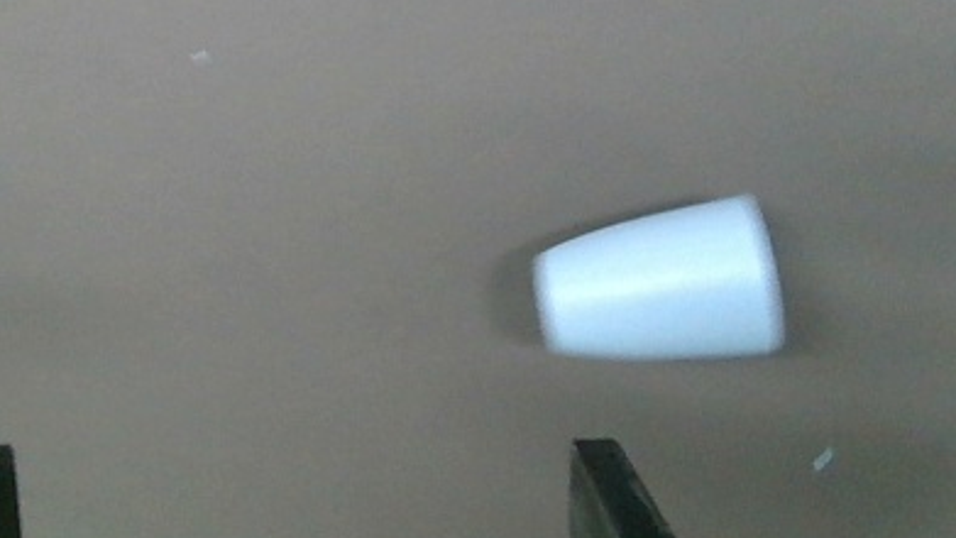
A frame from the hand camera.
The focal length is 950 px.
TCP lateral offset to the small pale-blue cup ... 6.8 inches to the right
tool tip to the small pale-blue cup along axis ... 12.5 inches
